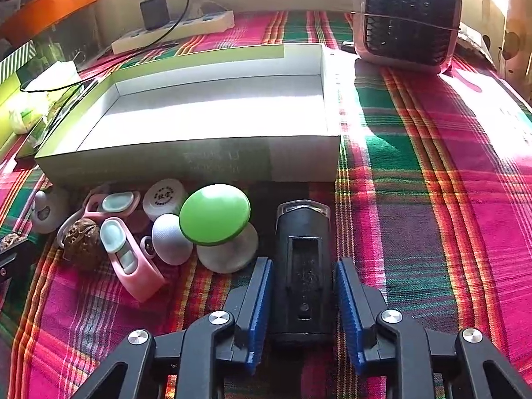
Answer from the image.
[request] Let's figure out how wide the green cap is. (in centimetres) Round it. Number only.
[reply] 3
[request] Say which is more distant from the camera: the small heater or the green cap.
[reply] small heater
